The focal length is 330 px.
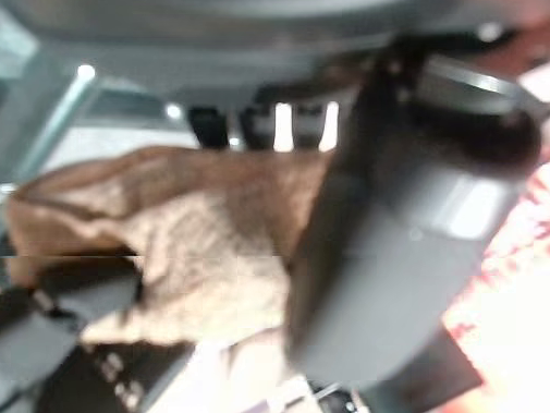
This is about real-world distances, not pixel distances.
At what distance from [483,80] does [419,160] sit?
0.01 m

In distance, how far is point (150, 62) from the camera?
0.06m

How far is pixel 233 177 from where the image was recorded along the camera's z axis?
0.12 metres

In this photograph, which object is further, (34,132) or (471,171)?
(34,132)

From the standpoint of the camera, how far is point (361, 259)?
0.205ft

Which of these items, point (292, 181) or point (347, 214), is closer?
point (347, 214)

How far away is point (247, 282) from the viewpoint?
13.5cm

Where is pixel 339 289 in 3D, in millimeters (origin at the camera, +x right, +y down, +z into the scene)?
(14, 18, 71)

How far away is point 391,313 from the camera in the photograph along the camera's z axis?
2.76 inches

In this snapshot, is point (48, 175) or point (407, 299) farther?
point (48, 175)

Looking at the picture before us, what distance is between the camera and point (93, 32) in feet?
0.16

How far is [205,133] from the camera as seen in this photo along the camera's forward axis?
112 mm

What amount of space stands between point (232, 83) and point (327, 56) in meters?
0.02

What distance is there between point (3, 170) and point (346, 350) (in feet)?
1.26

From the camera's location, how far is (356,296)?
70 mm

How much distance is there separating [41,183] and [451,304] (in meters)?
0.15

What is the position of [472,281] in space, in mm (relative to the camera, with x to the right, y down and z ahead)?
(36, 14, 60)

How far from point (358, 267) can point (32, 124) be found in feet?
1.16

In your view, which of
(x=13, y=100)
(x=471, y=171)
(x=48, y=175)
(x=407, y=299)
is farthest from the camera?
(x=13, y=100)

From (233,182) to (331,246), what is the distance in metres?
0.06

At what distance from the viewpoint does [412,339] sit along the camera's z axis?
0.08 m

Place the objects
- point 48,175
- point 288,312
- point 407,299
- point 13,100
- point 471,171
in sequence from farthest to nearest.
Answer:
1. point 13,100
2. point 48,175
3. point 288,312
4. point 407,299
5. point 471,171

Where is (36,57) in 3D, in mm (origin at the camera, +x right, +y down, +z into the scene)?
(-191, -120, 268)
